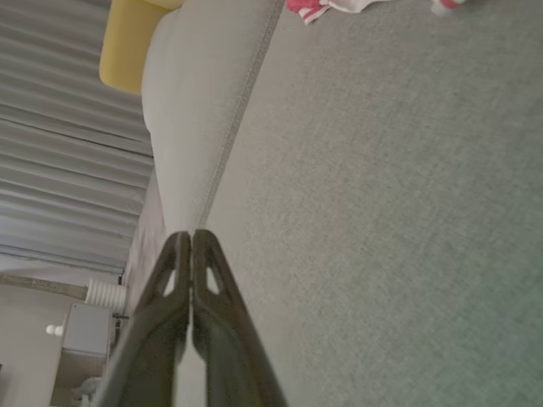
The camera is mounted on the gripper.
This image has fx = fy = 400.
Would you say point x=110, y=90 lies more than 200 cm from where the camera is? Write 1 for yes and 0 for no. 1
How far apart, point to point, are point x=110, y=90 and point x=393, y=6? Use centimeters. 358.3 cm.
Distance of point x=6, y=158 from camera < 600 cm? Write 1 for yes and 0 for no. 1
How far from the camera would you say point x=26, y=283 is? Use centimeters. 311.8 cm.
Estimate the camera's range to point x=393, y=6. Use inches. 8.6 in.
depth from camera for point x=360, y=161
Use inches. 8.2 in.
